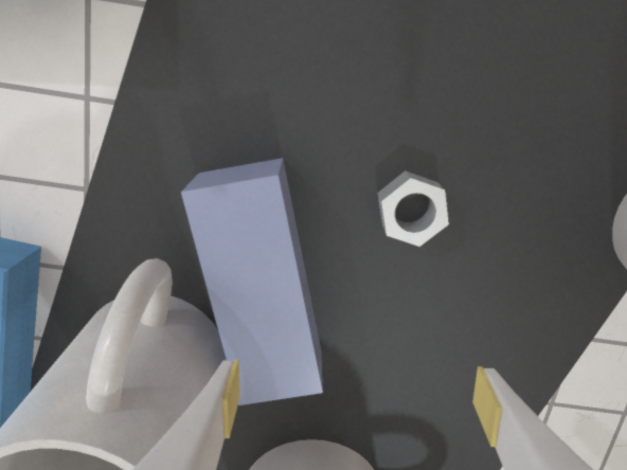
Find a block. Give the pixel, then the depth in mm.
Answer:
(256, 278), 199 mm

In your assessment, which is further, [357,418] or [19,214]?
[357,418]

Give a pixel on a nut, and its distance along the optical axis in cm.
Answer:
(417, 227), 21.7 cm

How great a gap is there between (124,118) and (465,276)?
0.163 meters

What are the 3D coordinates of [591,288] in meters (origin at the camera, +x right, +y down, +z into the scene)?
(0.128, 0.025, 0.235)

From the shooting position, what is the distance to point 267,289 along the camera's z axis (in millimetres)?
200

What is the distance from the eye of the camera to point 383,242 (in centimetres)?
22.7

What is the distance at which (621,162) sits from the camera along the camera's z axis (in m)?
0.215

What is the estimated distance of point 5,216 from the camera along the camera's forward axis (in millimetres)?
223

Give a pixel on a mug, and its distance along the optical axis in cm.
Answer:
(105, 416), 15.9 cm

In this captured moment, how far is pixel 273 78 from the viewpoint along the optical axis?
20.4 centimetres

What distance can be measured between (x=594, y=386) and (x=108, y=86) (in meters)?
0.263

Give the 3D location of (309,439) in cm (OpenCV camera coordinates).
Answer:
(-0.2, 10.5, 26.3)

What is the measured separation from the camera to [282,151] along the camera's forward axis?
0.701 ft

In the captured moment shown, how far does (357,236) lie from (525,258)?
0.077 m

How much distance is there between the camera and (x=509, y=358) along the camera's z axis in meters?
0.247

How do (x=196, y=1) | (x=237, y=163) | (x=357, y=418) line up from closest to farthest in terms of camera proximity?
(x=196, y=1)
(x=237, y=163)
(x=357, y=418)

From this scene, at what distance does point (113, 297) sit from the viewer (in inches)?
9.29

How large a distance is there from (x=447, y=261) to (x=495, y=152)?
52mm

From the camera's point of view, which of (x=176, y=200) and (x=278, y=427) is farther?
(x=278, y=427)
